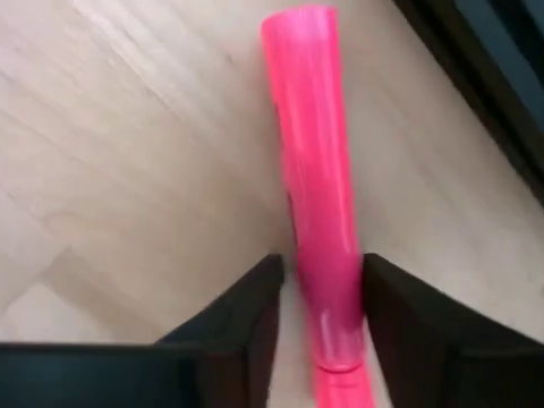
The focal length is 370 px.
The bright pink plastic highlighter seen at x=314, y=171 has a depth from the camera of 83 mm.
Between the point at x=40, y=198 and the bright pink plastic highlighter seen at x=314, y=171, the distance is 66 mm.
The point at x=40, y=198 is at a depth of 89 mm.
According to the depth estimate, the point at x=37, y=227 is 90 mm from the camera.
